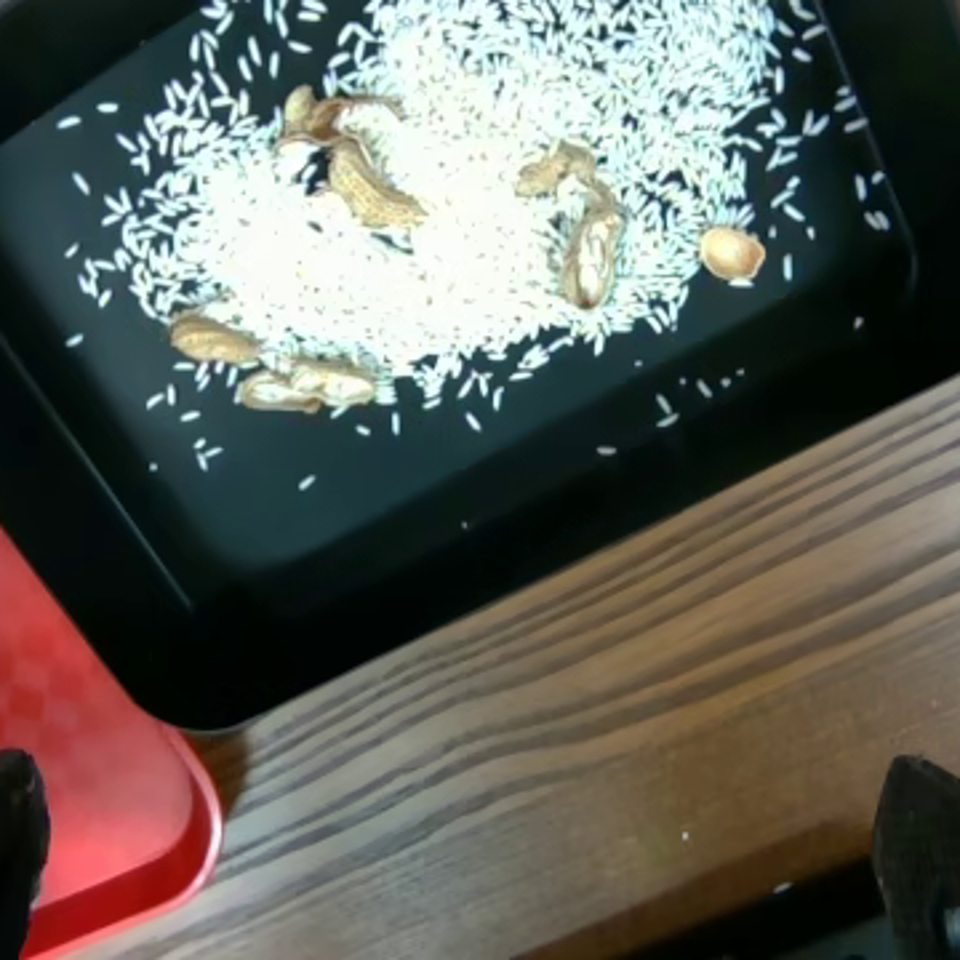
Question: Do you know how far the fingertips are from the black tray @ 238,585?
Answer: 7.9 in.

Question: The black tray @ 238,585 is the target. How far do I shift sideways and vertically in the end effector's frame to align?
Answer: Left: 2.9 in, then down: 3.1 in.

